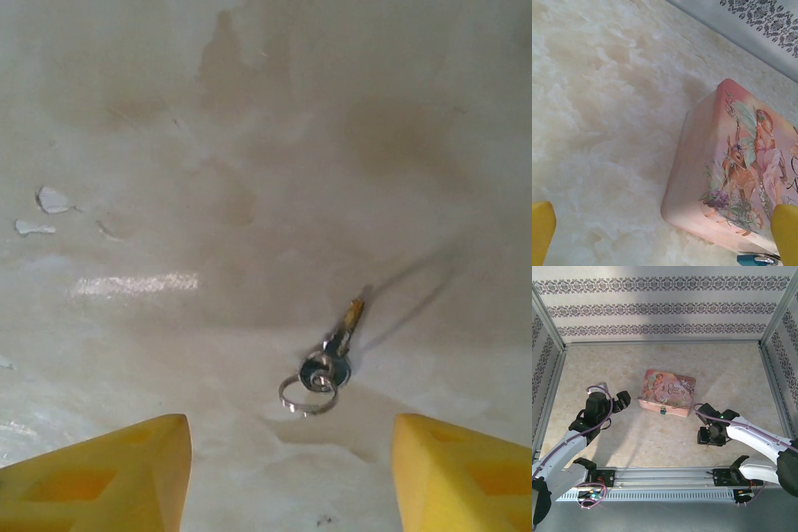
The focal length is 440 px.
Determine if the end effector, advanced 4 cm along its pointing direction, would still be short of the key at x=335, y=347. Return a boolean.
false

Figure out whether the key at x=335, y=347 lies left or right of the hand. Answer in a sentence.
Pretty sure it's right.

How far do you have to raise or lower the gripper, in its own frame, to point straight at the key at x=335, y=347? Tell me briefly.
Should be 0.4 cm up.

